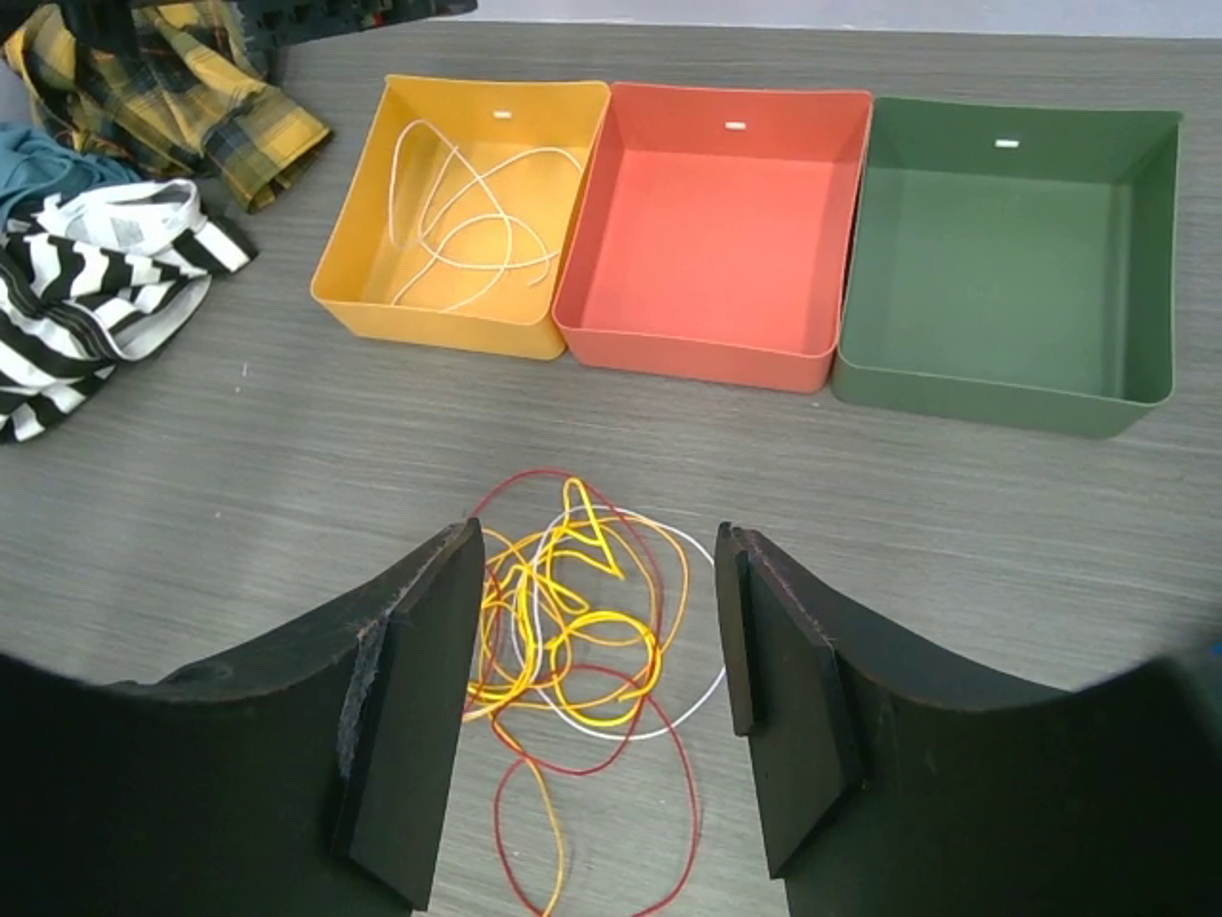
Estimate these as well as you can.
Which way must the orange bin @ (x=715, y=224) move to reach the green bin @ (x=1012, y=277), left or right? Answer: right
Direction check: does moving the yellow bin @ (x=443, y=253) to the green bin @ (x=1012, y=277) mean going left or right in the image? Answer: right
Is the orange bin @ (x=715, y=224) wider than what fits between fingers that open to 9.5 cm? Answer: yes
